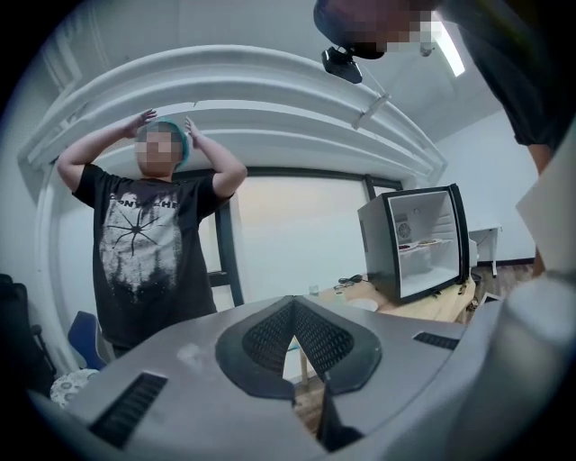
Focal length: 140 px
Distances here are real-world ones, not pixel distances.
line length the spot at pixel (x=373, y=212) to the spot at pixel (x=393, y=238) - 172 mm
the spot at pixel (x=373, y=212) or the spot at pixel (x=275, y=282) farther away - the spot at pixel (x=275, y=282)
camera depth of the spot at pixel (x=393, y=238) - 458 mm
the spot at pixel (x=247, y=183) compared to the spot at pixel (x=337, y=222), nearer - the spot at pixel (x=247, y=183)
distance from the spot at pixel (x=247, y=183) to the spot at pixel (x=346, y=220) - 1048 mm
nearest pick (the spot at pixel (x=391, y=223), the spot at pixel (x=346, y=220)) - the spot at pixel (x=391, y=223)
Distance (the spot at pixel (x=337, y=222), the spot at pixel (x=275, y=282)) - 828 mm
